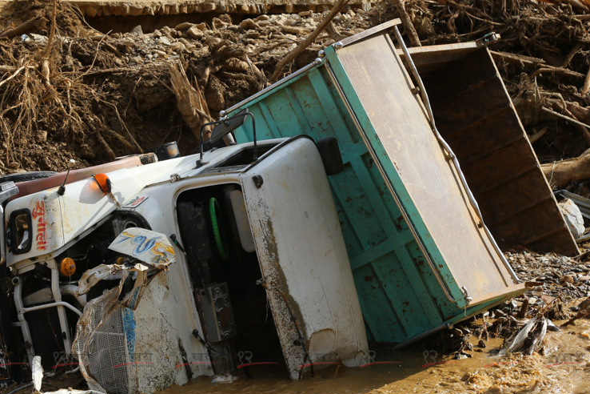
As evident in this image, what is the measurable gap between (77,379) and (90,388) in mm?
335

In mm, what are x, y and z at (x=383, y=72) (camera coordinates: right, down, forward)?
(649, -912, 5991)

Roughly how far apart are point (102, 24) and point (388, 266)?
8483 mm

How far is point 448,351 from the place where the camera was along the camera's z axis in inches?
234

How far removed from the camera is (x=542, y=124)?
10.6 m

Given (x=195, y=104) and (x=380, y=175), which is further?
(x=195, y=104)

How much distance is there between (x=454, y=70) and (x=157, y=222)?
432 centimetres

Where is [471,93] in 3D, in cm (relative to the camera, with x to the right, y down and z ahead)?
(179, -105, 824)

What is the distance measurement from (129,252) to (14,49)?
22.1 ft

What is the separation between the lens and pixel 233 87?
34.7 feet

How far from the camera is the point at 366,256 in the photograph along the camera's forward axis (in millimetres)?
5708

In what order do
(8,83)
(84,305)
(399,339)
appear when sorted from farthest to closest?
1. (8,83)
2. (399,339)
3. (84,305)

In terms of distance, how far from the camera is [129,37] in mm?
11480

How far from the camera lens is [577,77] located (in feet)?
36.3

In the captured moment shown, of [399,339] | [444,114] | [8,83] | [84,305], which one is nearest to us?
[84,305]

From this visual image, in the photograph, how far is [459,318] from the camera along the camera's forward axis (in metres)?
5.47

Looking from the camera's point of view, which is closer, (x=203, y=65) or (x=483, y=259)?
(x=483, y=259)

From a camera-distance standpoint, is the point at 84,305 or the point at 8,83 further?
the point at 8,83

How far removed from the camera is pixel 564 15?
439 inches

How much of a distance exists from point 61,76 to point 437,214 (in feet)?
20.5

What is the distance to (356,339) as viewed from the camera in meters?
5.36

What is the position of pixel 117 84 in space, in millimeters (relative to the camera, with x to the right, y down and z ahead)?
(-2269, -1436, 10592)

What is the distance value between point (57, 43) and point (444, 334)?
6945mm
